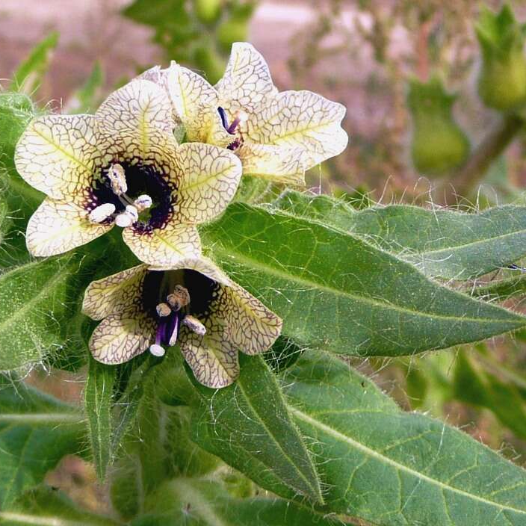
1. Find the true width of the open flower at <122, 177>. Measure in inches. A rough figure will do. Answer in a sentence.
That'd be about 1 inch.
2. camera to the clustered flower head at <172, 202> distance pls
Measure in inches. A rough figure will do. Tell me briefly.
Roughly 6 inches from the viewpoint.
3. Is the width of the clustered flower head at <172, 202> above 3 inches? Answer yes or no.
No
